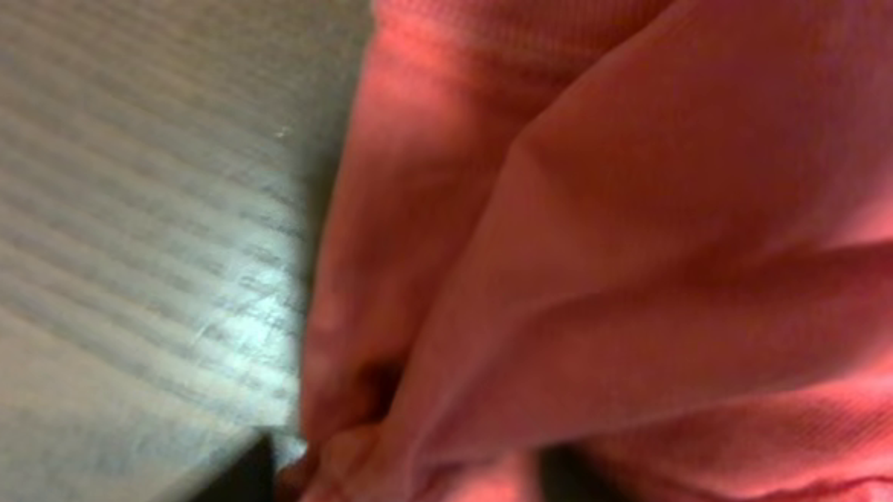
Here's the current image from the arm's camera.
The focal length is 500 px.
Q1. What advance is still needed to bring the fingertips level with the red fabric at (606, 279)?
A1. 0.011 m

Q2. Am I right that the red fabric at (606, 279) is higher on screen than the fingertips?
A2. Yes

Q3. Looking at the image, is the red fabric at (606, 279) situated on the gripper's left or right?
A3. Right

